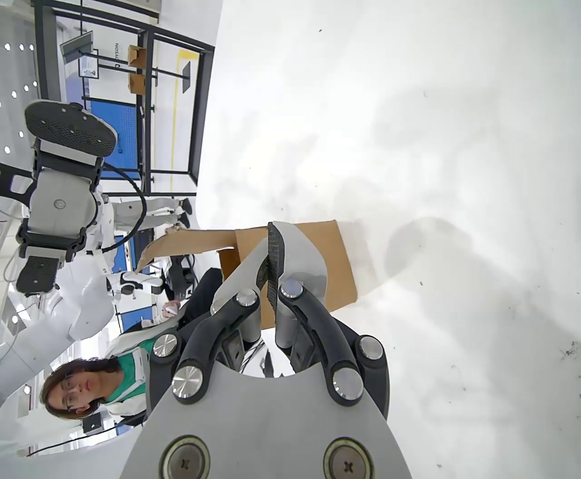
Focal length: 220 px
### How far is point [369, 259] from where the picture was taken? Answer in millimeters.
201 mm

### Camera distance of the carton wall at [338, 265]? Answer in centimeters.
21.2 cm

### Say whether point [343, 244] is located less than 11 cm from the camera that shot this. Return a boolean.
false

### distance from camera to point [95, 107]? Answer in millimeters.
2813 mm

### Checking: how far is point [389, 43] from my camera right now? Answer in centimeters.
15.8 cm

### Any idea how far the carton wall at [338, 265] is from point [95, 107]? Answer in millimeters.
3965 mm

